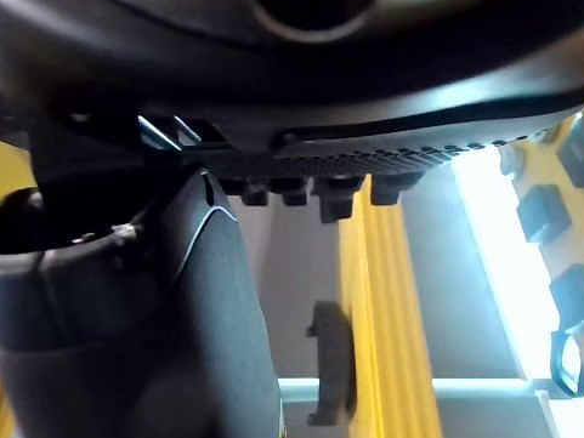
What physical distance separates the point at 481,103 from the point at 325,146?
2.4 cm

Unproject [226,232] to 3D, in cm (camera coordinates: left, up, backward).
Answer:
(1.4, -0.3, -7.6)

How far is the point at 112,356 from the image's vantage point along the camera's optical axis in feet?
0.161

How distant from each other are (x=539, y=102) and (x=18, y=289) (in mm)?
78

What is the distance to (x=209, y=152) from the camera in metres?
0.072

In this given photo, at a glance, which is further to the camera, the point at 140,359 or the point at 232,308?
the point at 232,308

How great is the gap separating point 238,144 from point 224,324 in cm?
3.3

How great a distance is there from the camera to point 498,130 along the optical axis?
0.208 feet

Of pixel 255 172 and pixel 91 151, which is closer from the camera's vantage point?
pixel 91 151

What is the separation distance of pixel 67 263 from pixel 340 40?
45 mm

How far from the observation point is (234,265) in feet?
0.252

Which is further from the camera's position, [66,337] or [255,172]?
[255,172]

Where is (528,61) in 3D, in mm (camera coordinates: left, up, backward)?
(-31, 21, -51)

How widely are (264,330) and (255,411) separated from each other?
0.021m

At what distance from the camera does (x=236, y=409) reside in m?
0.068

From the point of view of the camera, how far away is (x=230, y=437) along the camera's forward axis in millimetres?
66

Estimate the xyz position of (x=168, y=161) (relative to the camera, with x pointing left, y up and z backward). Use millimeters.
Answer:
(21, 10, -62)

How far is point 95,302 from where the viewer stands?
47mm

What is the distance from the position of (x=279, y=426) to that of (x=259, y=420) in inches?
1.02

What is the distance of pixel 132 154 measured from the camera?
5.7cm

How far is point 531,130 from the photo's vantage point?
0.064 meters
